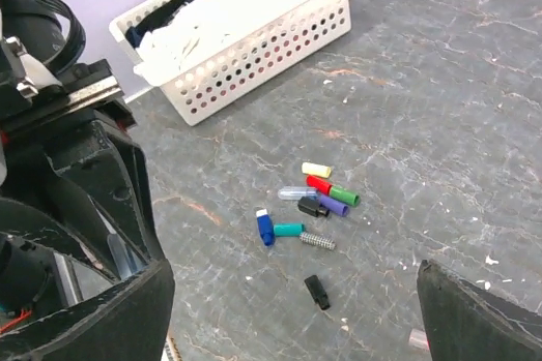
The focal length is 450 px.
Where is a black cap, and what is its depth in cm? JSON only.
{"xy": [313, 283], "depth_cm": 41.4}
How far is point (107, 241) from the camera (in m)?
0.22
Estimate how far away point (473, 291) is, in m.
0.11
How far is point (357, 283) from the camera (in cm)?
41.6
